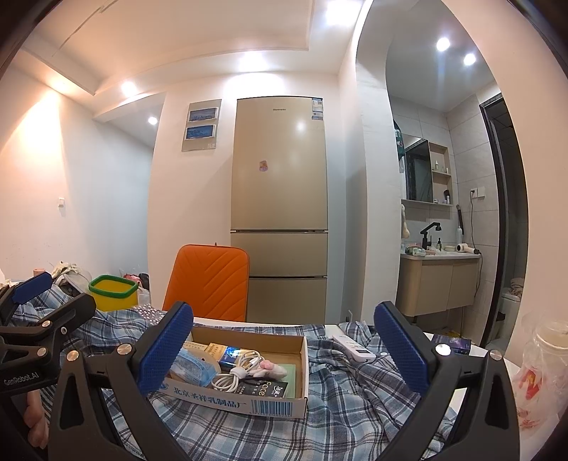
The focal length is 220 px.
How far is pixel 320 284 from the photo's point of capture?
1153 millimetres

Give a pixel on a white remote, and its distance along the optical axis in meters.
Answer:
[353, 347], 0.345 meters

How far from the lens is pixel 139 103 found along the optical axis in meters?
1.758

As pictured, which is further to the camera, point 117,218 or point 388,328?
point 117,218

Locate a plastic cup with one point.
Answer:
[546, 365]

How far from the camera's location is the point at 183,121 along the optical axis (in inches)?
64.07

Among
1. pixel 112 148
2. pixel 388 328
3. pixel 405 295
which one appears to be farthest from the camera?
pixel 112 148

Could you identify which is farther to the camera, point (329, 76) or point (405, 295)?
point (329, 76)

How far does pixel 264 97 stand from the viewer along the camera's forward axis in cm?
111.4

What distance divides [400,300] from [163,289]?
1910 mm

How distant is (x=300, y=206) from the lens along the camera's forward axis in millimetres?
1139

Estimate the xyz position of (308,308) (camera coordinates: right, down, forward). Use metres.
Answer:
(0.134, 0.380, 1.156)

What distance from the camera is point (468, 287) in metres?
1.209

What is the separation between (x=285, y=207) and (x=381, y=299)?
0.809 meters

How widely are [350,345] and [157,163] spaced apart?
2011 millimetres

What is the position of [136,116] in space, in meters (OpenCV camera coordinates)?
(-1.945, -1.619, 2.035)

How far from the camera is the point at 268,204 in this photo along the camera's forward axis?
3.737ft

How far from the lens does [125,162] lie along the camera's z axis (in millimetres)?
2565

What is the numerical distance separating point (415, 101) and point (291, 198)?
1.819 meters
